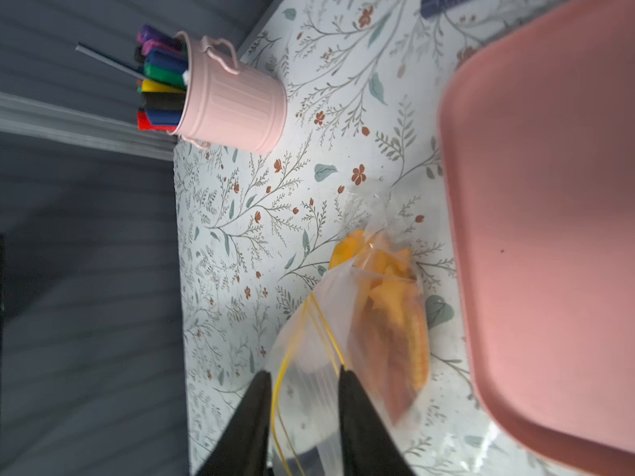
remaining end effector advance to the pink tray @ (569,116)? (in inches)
3.7
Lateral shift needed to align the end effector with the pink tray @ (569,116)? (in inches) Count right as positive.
5.5
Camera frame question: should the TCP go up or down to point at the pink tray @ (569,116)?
up
